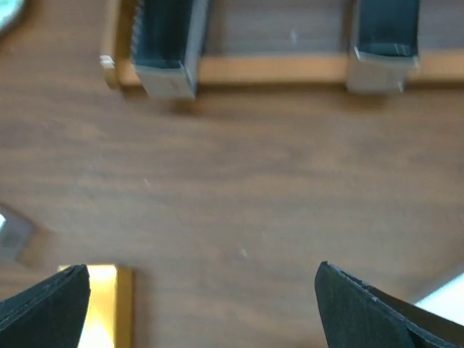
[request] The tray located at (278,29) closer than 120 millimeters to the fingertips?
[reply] nope
